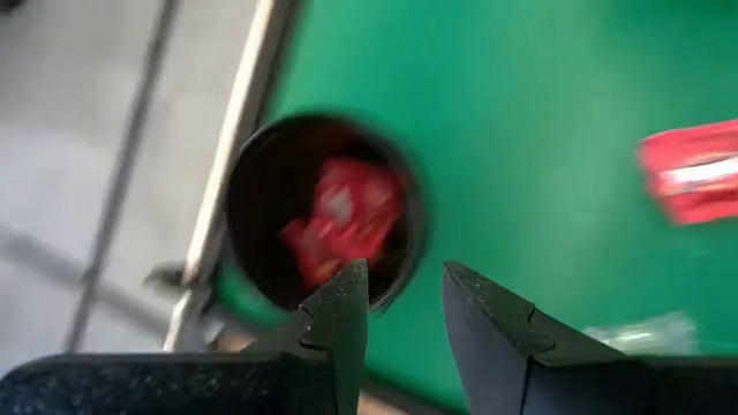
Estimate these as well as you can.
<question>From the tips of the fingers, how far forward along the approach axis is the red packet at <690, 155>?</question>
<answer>18 centimeters</answer>
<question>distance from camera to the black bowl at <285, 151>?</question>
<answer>29 centimeters</answer>
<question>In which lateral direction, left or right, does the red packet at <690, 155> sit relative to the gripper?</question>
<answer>right</answer>
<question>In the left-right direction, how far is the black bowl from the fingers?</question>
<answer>8 centimeters to the left</answer>
